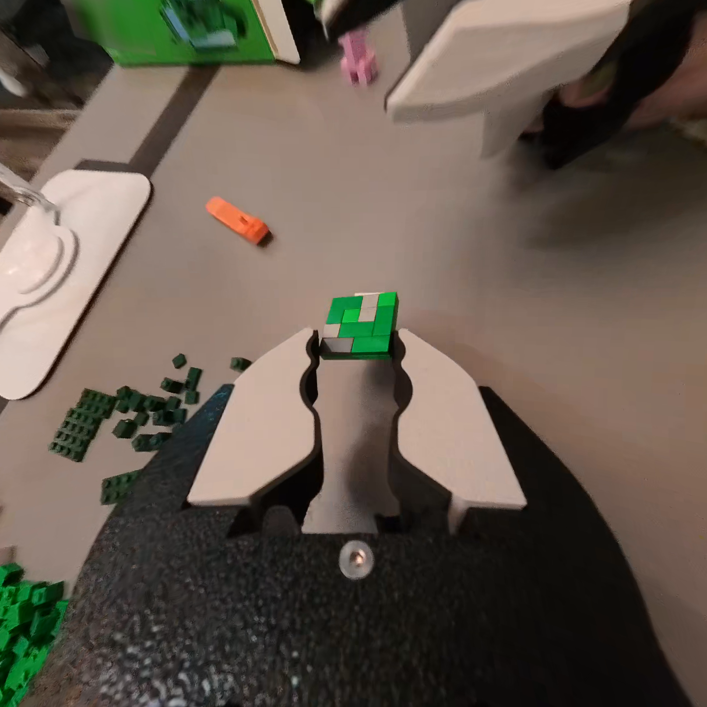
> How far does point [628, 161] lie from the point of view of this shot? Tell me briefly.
Looks like 16.7 cm.
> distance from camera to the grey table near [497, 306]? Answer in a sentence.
It's 16.2 cm away.
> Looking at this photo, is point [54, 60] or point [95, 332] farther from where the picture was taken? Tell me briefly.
Probably point [54, 60].
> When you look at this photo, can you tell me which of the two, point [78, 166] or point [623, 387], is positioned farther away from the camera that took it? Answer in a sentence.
I'd go with point [78, 166].
